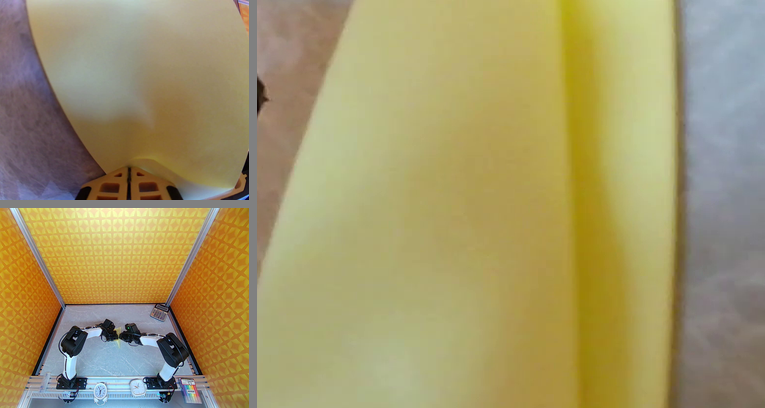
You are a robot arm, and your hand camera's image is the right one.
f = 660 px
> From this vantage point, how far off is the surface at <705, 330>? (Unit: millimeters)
97mm
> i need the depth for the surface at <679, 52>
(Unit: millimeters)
102mm
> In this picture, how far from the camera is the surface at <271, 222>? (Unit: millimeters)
191mm
